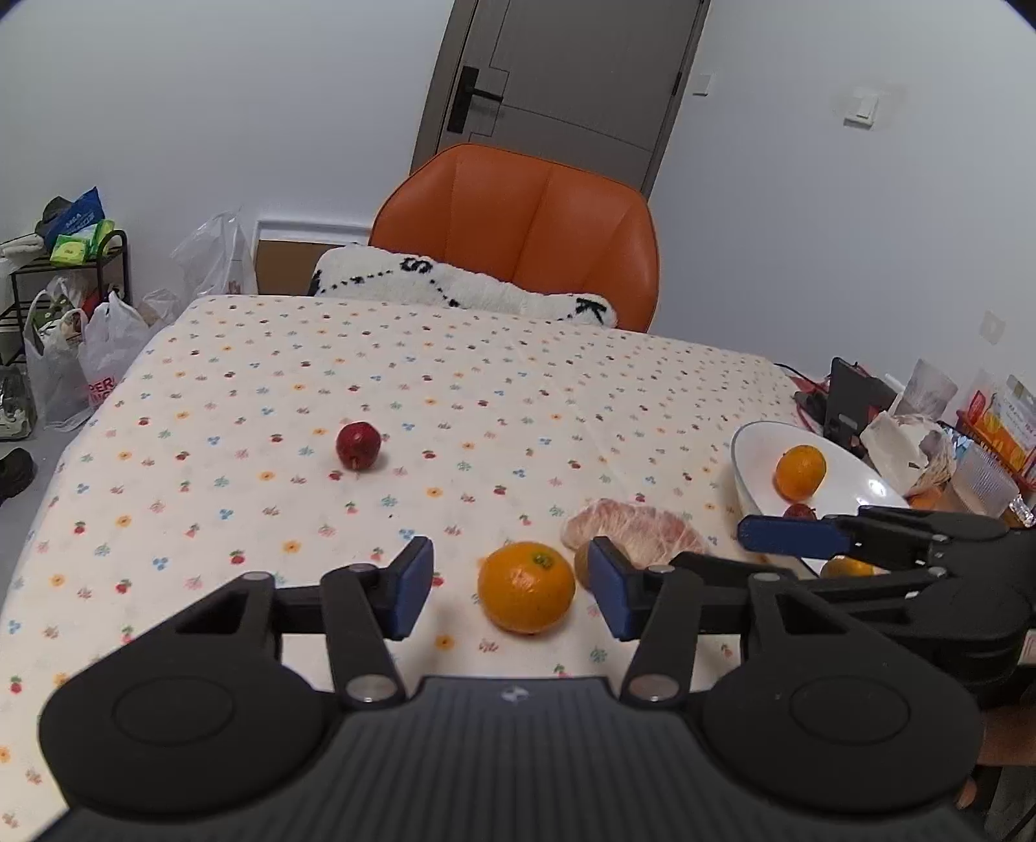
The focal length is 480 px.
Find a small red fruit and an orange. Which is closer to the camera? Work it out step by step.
Small red fruit: pixel (357, 445), depth ≈ 23.8 cm
Orange: pixel (526, 586), depth ≈ 18.0 cm
Compare the depths: 18.0 < 23.8
Answer: orange
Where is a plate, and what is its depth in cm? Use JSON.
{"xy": [850, 486], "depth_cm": 33.1}
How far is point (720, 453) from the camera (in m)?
0.362
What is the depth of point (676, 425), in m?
0.378
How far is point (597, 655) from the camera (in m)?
0.190
